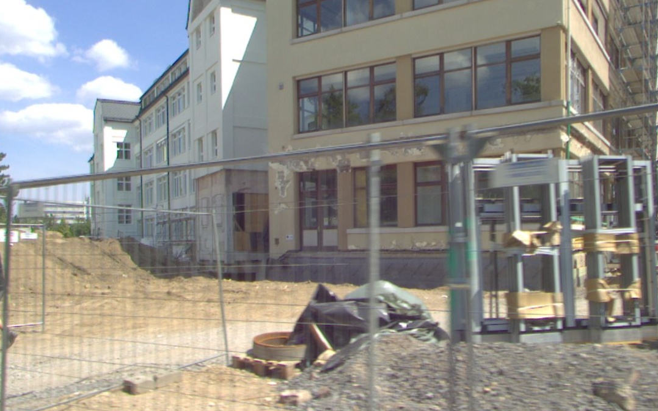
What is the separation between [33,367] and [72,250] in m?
20.4

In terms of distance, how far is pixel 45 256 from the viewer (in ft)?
80.9

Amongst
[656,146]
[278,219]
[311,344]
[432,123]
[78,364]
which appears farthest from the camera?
[656,146]

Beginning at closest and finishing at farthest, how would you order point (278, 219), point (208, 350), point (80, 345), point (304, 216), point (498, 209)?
point (498, 209), point (208, 350), point (80, 345), point (278, 219), point (304, 216)

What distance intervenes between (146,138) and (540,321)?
7188 cm

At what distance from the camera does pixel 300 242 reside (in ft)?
91.1

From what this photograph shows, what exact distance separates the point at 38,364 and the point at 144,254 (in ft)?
71.5

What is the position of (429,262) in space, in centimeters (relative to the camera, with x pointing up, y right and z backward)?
(-223, 404, -2396)

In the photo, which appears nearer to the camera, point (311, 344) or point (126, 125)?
point (311, 344)

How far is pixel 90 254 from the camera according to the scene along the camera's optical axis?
2670 centimetres

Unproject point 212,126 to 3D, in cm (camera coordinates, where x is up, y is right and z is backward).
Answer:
(519, -801, -4166)

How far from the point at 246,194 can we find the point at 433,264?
19275 mm

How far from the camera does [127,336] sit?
10.6 metres

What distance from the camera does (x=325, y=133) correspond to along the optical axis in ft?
88.2

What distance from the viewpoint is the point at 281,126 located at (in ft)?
92.8

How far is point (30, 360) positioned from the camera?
28.1 ft

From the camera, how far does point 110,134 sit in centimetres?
7898

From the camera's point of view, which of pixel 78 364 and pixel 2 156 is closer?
pixel 78 364

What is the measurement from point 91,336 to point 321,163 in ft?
56.0

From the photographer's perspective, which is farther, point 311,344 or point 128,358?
point 128,358

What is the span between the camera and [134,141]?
80464 mm

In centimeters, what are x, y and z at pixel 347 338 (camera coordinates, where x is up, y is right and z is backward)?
(-148, 22, -682)

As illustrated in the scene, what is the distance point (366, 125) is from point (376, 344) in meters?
20.4
